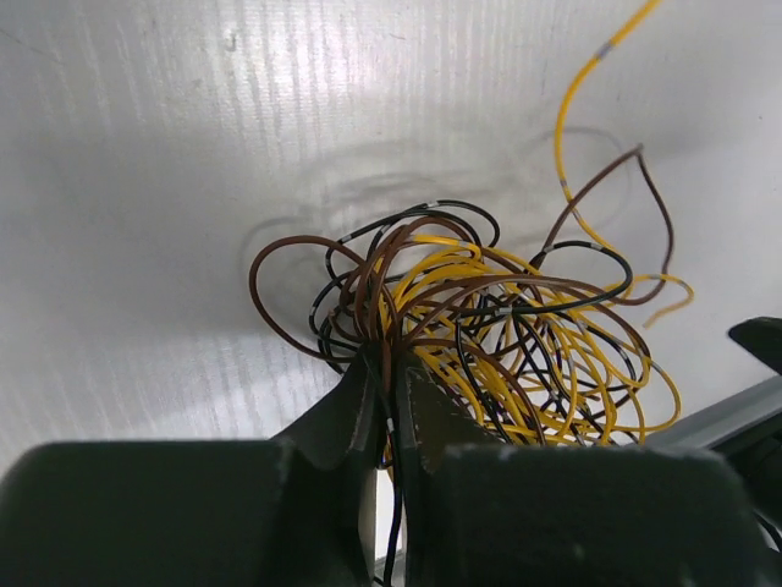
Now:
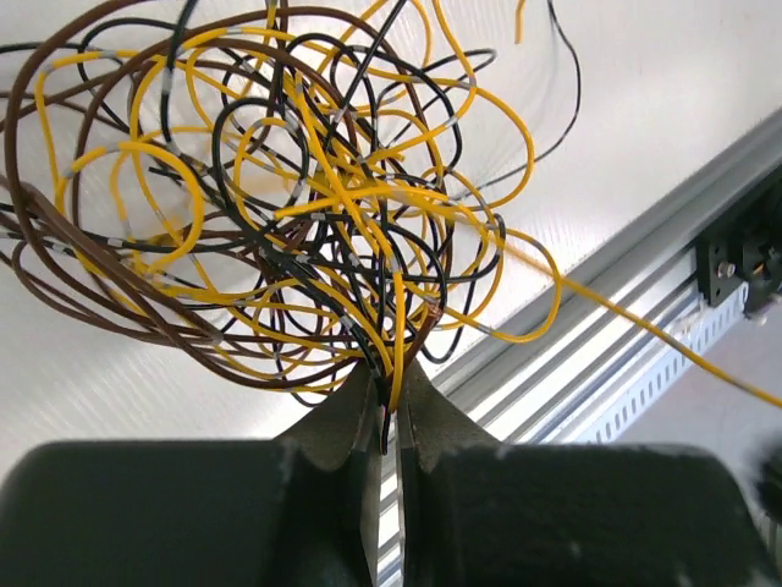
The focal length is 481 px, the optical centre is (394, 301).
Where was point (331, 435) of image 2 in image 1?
on the gripper
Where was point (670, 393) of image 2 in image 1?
out of view
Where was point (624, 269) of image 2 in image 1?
hidden
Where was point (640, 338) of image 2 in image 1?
hidden
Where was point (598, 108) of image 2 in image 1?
hidden
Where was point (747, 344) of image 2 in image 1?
hidden
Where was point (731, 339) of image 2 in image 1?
hidden
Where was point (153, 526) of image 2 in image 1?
on the gripper
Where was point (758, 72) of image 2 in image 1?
out of view
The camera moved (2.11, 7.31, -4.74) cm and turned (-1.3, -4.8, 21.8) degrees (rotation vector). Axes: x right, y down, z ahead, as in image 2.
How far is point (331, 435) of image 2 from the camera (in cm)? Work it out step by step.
In image 1: it moves with the camera, so can't triangulate
Depth ≈ 8.0 cm
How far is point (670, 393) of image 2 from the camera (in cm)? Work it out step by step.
In image 1: out of view, so can't triangulate
Depth ≈ 41.5 cm
